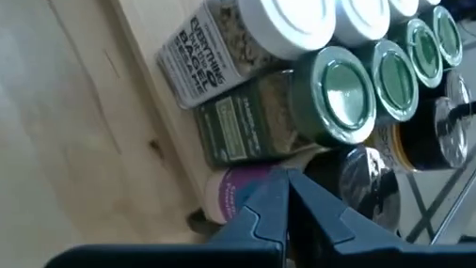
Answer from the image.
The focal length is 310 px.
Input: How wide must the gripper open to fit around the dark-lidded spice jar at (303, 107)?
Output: around 3.8 centimeters
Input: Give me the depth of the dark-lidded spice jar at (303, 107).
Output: around 12.7 centimeters
